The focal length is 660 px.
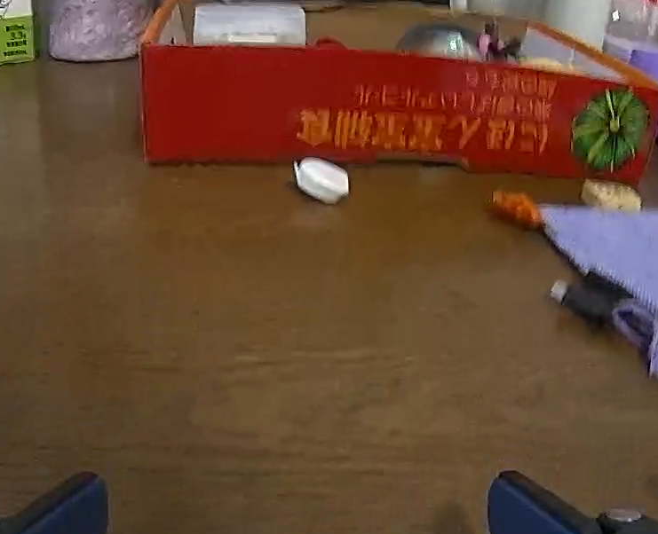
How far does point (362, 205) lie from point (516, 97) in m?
0.120

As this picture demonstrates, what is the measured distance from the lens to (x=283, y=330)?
0.785ft

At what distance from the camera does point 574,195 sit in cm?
37.6

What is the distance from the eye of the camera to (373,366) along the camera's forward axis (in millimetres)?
226

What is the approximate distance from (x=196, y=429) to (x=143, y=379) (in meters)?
0.030

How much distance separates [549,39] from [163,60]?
1.157ft

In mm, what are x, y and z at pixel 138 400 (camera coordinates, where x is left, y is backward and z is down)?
(60, -202, 42)

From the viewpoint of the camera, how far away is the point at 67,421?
190mm

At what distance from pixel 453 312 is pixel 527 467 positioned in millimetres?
83

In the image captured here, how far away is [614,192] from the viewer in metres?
0.360

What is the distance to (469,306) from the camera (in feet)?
0.864

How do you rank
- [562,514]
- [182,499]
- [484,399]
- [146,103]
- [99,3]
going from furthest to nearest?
[99,3], [146,103], [484,399], [182,499], [562,514]

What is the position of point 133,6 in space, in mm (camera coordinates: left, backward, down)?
(184, -586, -253)

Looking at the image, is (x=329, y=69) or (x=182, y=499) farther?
(x=329, y=69)

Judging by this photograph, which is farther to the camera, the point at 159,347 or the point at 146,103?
the point at 146,103

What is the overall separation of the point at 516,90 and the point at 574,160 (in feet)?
0.214

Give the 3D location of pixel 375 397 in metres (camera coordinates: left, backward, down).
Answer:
(-0.015, -0.212, 0.042)

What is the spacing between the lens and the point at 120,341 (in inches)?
8.91

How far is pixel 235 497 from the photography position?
0.172 m

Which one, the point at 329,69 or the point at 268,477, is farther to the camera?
the point at 329,69

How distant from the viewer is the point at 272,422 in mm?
199

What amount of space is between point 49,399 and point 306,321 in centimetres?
9.8

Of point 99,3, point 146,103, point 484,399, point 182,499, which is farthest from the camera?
point 99,3
